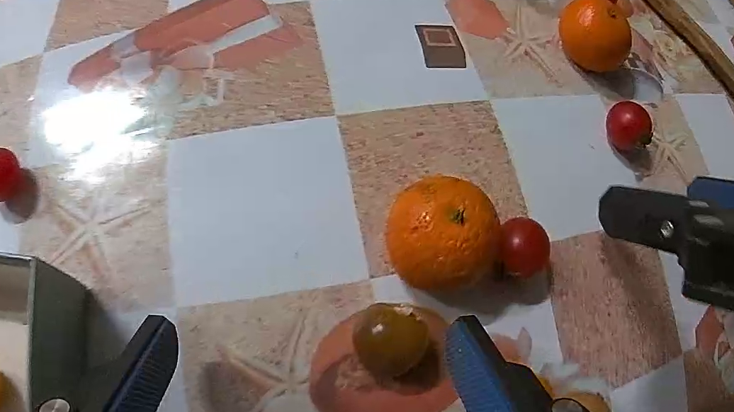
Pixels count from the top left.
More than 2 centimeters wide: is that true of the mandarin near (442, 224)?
Yes.
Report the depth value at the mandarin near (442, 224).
11.9 centimeters.
